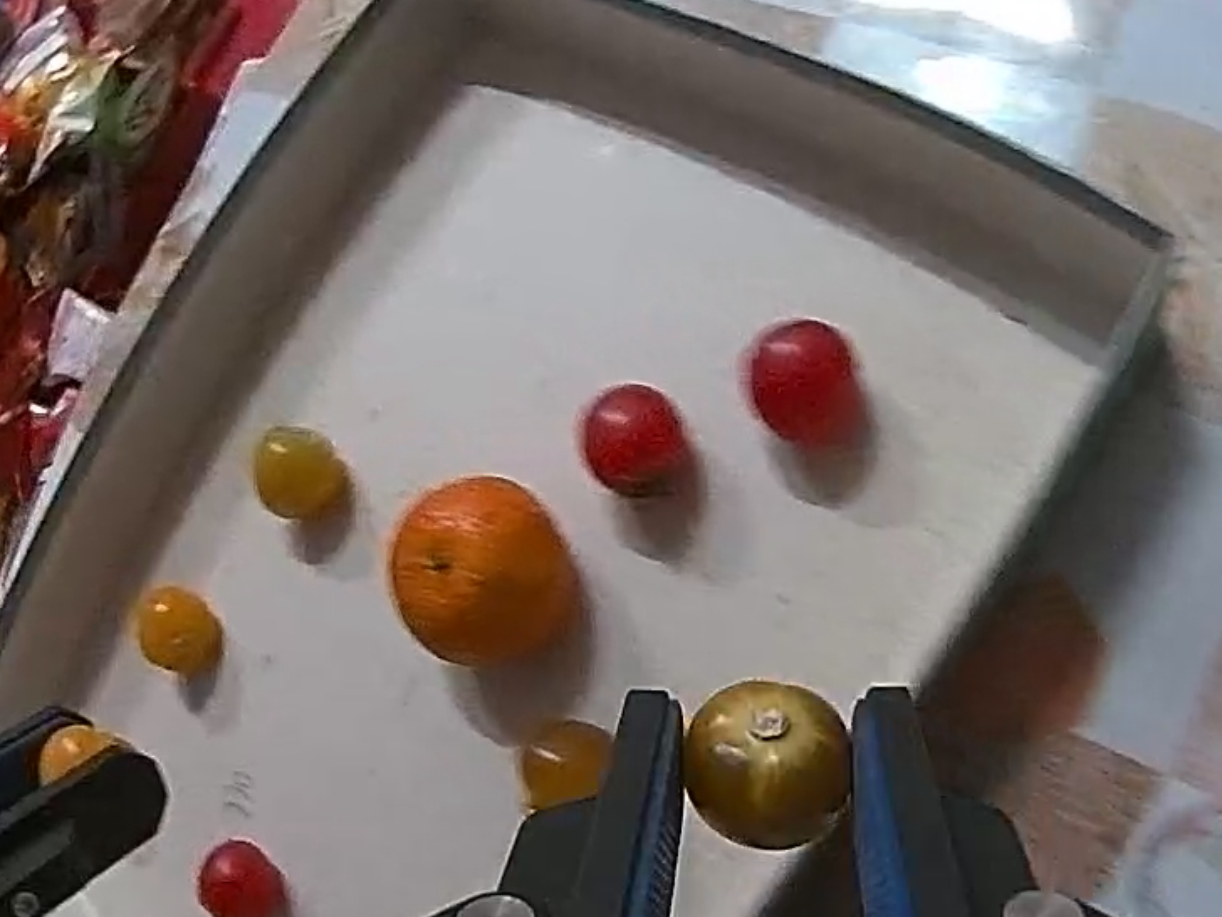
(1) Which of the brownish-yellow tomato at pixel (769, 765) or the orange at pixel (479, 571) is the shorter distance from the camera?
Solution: brownish-yellow tomato
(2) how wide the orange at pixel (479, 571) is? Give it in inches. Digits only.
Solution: 1.4
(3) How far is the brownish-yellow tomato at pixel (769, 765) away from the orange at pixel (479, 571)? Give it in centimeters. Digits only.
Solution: 9.1
